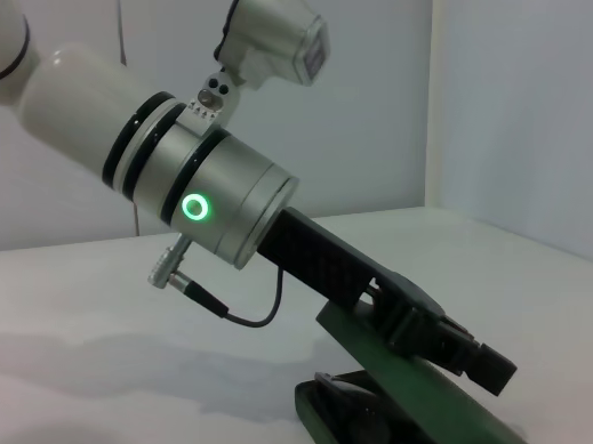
distance the surface at (200, 33) to the surface at (223, 151): 47.4 cm
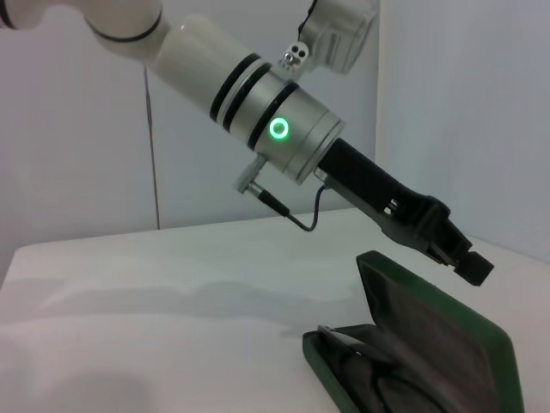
distance the surface at (112, 64) to the case at (451, 340): 58.4 cm
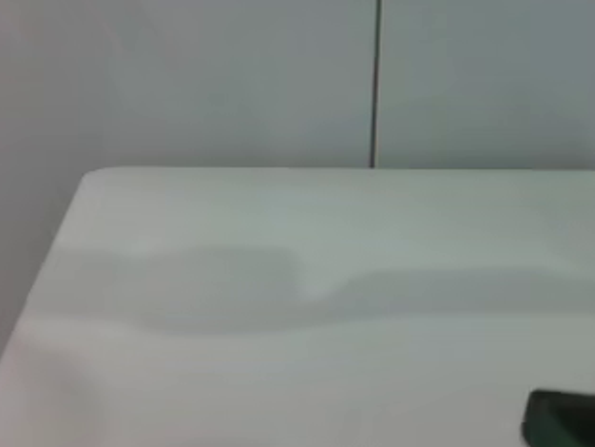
distance the surface at (567, 225) to the surface at (158, 153): 28.3 cm
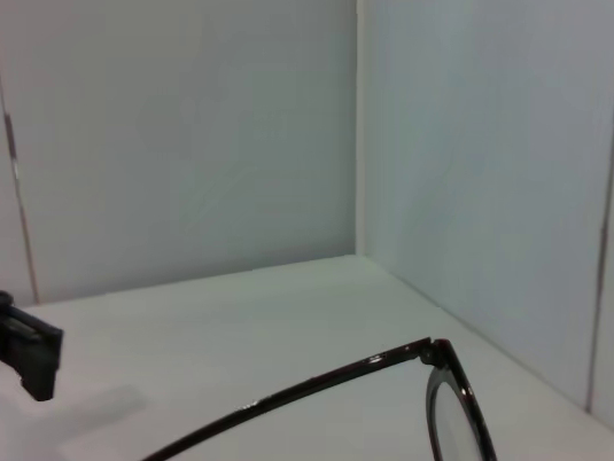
distance the surface at (273, 439) to the surface at (558, 156): 31.4 cm
